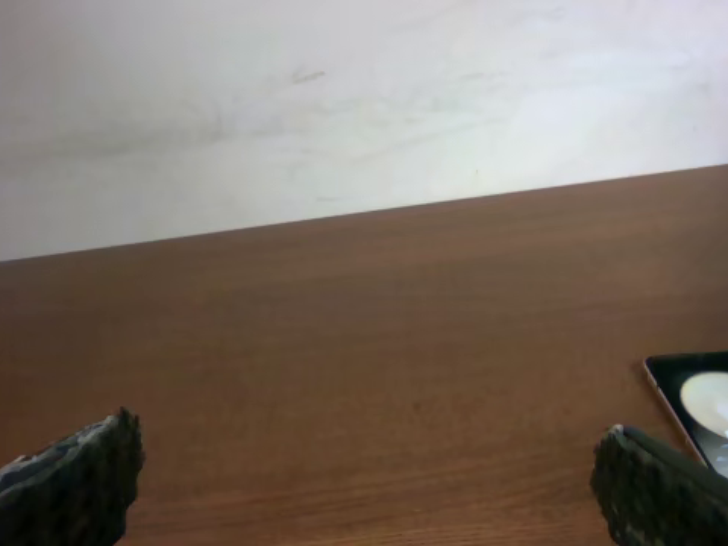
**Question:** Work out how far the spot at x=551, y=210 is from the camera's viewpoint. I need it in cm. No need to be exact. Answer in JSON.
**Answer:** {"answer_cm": 55}

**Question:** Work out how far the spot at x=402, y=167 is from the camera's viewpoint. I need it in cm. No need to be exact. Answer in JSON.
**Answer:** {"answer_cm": 59}

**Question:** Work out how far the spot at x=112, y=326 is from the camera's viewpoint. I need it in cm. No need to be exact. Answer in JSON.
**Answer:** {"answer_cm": 47}

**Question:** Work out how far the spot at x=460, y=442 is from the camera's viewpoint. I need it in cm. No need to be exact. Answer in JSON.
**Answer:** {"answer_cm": 30}

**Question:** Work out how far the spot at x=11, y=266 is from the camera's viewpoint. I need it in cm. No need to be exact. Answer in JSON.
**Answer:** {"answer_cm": 63}

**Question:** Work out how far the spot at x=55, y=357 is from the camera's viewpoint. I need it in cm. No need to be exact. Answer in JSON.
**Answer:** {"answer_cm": 44}

